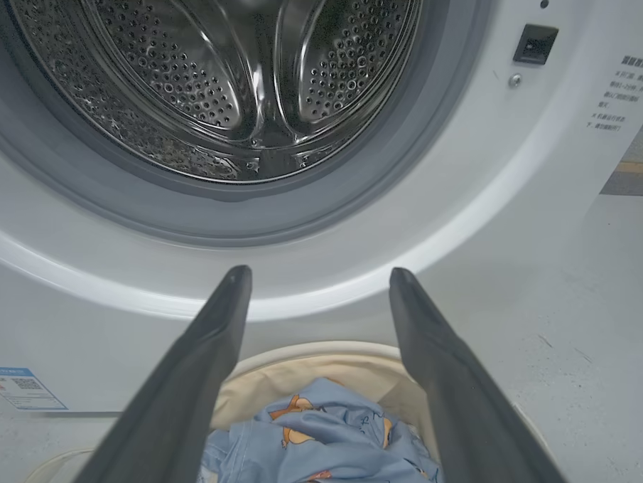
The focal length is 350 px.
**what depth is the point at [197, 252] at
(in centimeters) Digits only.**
32.2

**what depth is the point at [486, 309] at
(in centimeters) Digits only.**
37.4

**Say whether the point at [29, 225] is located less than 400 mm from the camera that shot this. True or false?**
true

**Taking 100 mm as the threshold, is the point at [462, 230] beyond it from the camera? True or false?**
true

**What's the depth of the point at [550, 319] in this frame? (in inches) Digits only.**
28.7

